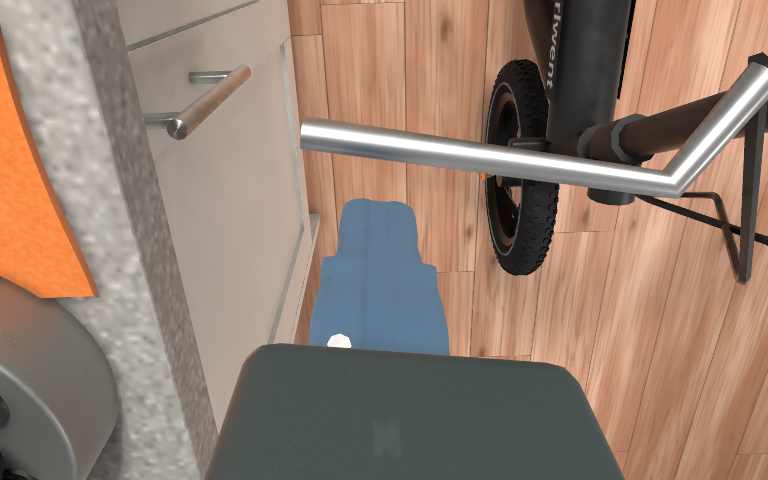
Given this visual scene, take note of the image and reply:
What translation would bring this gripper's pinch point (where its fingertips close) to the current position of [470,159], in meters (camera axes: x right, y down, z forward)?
(0.027, -0.018, -0.012)

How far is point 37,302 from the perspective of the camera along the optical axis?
24.6cm

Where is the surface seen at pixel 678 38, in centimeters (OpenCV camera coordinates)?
(57.6, -39.4, 106.8)

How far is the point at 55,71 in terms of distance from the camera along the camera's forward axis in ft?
0.68

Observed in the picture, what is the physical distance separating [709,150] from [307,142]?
0.12 m

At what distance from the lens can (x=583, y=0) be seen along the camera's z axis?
57.5 cm

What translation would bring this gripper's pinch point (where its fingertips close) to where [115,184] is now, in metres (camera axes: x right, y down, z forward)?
(-0.110, -0.019, 0.060)

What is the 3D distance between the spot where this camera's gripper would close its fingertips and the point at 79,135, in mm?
135

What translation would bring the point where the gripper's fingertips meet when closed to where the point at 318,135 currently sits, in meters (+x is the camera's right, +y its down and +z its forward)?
(-0.016, -0.025, -0.015)

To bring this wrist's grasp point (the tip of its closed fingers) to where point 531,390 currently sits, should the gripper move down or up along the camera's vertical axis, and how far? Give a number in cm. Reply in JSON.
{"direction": "down", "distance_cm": 1.8}

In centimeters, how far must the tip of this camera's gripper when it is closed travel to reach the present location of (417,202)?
106.2

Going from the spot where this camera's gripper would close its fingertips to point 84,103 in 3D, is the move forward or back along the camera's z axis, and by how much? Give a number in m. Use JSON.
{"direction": "forward", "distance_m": 0.044}

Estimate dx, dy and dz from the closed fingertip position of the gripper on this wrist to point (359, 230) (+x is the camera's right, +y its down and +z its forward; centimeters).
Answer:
(-0.4, 0.2, -2.4)

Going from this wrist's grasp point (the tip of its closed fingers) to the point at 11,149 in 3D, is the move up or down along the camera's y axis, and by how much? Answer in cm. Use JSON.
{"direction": "up", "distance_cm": 3.1}

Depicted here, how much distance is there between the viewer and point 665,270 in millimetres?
1313

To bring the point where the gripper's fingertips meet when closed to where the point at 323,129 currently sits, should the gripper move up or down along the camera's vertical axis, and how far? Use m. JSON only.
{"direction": "up", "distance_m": 0.026}

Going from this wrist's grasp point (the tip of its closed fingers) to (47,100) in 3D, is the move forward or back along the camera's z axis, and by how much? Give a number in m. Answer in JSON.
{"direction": "forward", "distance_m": 0.044}

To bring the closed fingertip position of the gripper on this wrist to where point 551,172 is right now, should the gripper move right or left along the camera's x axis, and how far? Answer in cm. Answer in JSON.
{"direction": "right", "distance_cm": 5.1}
